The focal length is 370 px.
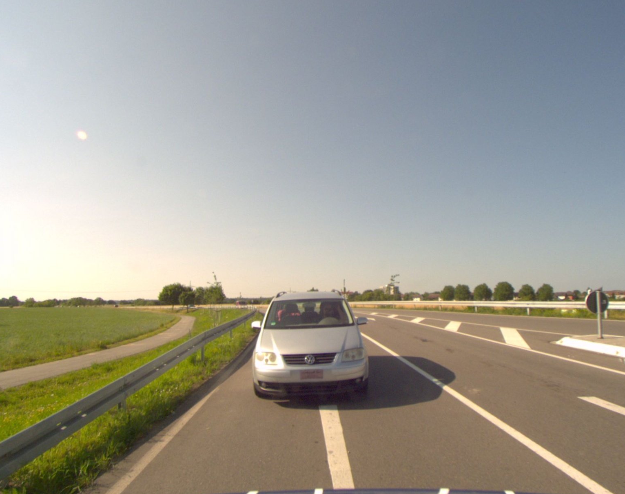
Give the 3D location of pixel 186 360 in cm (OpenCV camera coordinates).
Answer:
(-252, 228, 726)

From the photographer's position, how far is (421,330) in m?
14.7

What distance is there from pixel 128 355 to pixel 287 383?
693 inches

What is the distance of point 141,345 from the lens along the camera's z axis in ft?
83.2

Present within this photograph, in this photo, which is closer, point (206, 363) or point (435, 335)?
point (206, 363)

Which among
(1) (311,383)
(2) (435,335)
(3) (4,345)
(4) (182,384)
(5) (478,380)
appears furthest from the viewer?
(3) (4,345)

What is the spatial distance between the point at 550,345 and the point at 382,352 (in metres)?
4.85

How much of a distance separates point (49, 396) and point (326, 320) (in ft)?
27.4

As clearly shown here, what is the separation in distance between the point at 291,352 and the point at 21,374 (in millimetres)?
14288

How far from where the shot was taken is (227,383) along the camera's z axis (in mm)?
7149

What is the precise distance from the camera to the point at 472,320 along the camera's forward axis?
60.7ft

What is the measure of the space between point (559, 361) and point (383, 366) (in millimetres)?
3869

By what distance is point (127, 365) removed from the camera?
14.7 meters

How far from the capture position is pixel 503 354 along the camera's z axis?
903 centimetres

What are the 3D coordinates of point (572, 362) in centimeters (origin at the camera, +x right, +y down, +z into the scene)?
(574, 252, 774)

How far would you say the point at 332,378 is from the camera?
193 inches

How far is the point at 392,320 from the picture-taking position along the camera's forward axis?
20.4 meters

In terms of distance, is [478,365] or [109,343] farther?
[109,343]

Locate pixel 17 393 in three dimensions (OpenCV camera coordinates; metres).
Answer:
(-8.00, 3.97, 9.78)

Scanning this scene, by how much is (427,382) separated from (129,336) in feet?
102

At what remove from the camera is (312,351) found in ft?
17.1

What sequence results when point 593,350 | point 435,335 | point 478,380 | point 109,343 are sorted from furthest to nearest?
1. point 109,343
2. point 435,335
3. point 593,350
4. point 478,380
